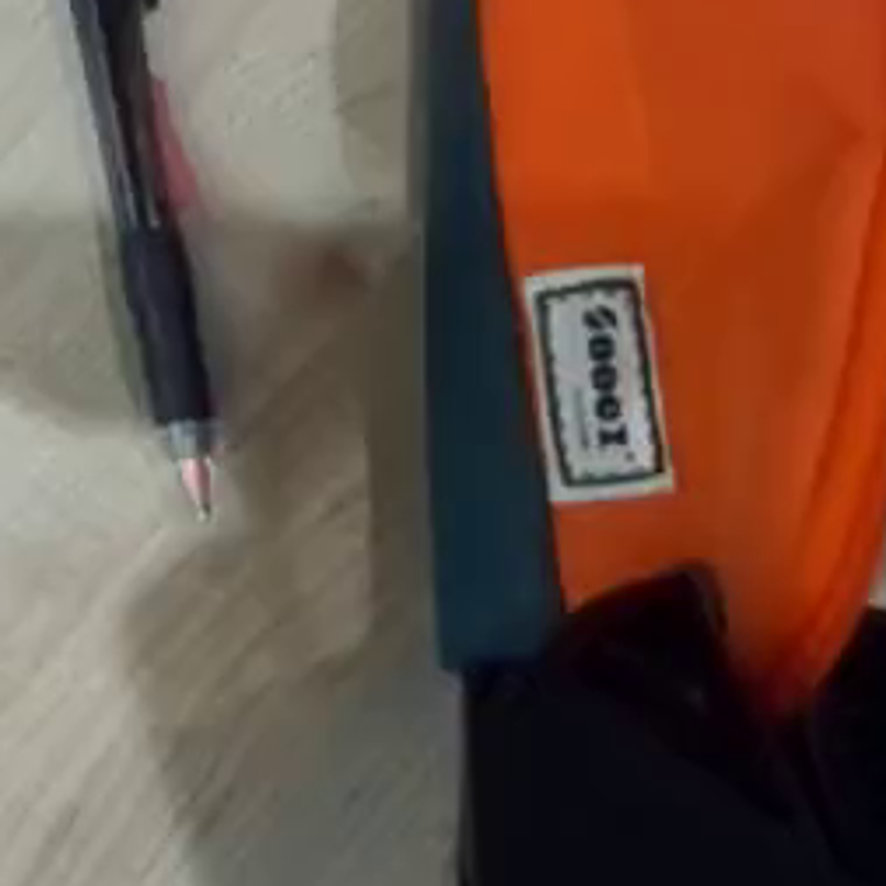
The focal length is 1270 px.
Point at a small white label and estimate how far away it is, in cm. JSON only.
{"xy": [583, 309], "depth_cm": 19.1}
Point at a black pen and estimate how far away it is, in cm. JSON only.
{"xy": [124, 1], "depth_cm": 22.1}
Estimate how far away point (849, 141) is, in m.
0.166
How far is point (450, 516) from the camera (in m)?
0.220
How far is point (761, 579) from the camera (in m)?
0.173
